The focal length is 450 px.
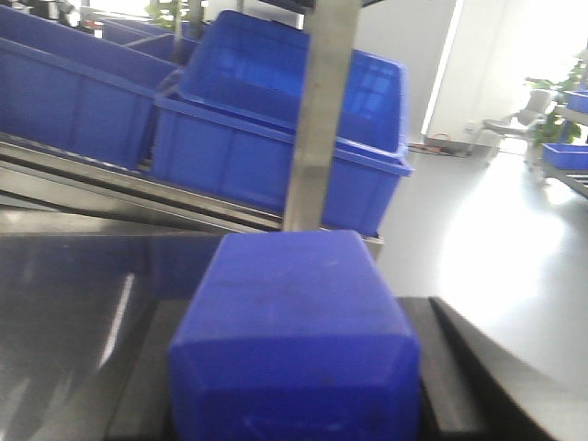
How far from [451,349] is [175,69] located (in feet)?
3.072

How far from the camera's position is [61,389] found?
421 millimetres

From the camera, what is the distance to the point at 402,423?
0.076 metres

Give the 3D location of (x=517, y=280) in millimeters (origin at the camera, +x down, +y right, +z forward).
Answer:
(358, 1054, 2135)

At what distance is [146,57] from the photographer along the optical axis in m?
0.941

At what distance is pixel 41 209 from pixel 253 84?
0.513 metres

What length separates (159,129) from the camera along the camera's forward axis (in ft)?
2.546

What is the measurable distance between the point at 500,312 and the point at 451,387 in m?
2.011

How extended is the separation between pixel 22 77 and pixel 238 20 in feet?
1.372

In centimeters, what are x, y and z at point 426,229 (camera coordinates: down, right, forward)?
(14.4, 77.6, 262.1)

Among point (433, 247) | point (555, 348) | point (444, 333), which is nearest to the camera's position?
point (444, 333)

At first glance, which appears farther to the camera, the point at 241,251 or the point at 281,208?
the point at 281,208

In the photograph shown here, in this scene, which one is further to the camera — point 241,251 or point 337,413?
point 241,251

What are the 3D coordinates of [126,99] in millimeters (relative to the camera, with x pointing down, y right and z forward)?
(-185, -293, 809)

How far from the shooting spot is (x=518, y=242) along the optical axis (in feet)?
8.377

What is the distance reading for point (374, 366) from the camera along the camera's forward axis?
0.072 m

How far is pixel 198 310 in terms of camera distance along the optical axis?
8.4 cm

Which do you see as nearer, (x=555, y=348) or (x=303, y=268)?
(x=303, y=268)

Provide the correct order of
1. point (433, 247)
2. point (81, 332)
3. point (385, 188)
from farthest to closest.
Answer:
1. point (433, 247)
2. point (385, 188)
3. point (81, 332)

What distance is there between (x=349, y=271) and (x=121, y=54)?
973 mm

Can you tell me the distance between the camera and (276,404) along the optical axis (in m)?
0.071

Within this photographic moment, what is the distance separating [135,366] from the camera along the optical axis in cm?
8.7

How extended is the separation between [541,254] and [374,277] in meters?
2.702
